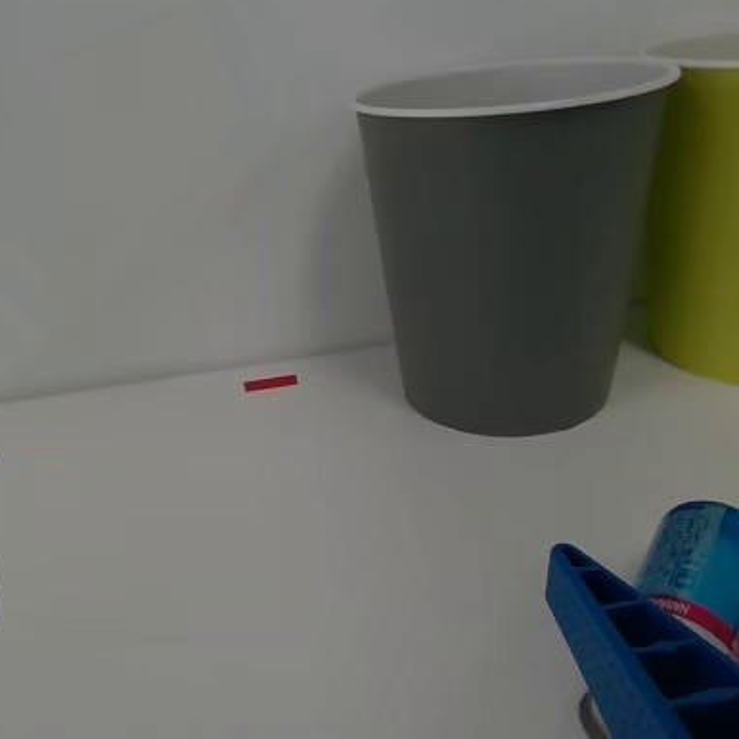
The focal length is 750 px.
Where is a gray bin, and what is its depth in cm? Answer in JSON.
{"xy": [510, 249], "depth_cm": 45.9}
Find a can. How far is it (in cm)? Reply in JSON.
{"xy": [680, 584], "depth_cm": 32.4}
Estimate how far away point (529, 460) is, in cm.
50.5
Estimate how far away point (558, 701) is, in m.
0.332
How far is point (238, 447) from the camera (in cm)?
56.9
